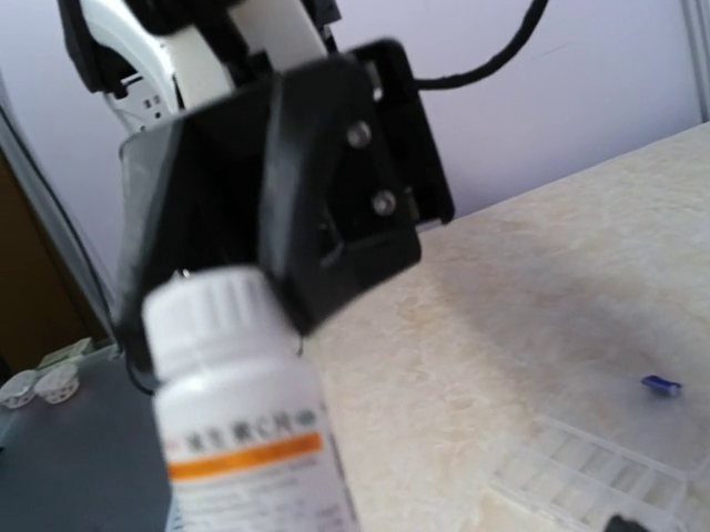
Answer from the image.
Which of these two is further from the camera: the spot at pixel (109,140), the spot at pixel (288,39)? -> the spot at pixel (109,140)
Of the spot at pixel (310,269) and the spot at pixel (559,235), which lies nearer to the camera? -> the spot at pixel (310,269)
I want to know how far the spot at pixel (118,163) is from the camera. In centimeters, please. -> roughly 77.0 cm
